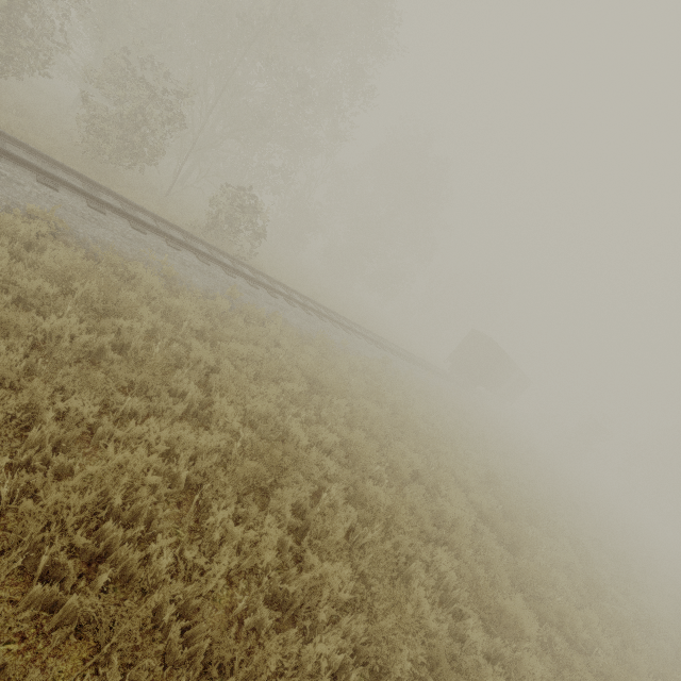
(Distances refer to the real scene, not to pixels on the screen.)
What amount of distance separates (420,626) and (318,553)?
5.78ft

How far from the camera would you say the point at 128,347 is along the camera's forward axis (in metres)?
5.69

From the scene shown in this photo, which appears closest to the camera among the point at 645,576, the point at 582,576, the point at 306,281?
the point at 582,576

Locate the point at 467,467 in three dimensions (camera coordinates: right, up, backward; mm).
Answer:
(4274, -4274, -11445)

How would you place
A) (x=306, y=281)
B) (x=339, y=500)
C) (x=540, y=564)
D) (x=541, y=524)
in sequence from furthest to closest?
(x=306, y=281)
(x=541, y=524)
(x=540, y=564)
(x=339, y=500)

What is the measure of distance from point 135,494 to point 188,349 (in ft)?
12.9

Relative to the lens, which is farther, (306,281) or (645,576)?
(306,281)

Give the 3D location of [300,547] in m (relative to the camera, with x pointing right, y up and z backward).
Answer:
(-0.55, -2.87, -4.73)

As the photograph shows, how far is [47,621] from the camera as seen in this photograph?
8.45 feet

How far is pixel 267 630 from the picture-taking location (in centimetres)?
345

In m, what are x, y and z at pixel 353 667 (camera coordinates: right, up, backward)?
(0.14, -3.41, -3.54)

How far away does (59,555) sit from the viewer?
8.84 ft

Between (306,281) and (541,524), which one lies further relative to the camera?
(306,281)

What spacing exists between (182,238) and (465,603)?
12.2 metres

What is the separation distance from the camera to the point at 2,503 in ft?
9.50

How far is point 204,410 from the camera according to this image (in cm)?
559

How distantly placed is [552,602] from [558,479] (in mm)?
18777

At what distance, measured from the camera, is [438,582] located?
5844 millimetres

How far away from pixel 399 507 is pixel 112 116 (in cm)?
1637

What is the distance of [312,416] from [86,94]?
14.4 metres

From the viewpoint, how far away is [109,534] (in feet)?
10.3

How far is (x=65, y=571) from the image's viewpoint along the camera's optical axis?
2.75 meters

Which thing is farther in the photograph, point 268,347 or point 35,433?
point 268,347
